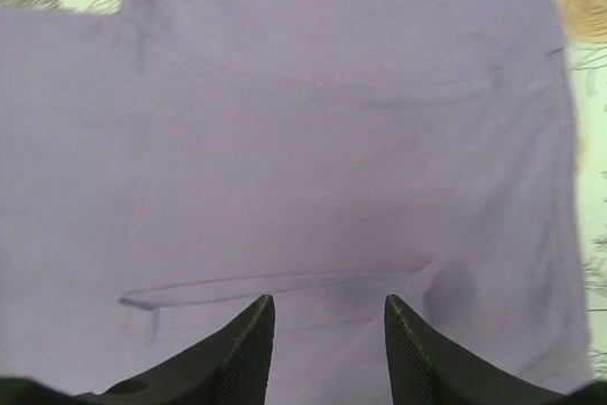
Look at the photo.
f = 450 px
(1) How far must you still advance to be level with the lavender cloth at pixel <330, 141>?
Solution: 4 in.
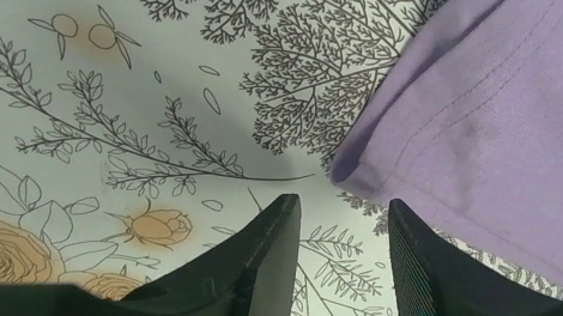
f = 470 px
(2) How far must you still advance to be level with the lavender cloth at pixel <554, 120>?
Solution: 1 in.
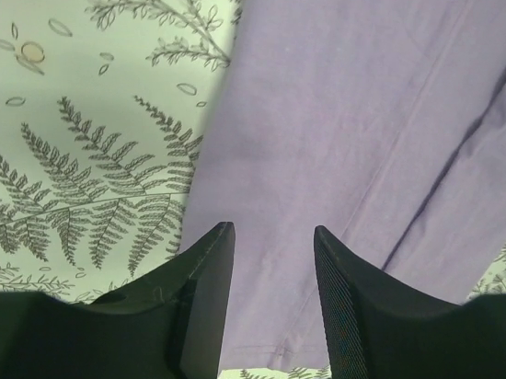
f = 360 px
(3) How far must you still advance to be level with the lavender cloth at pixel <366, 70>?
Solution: 3 in.
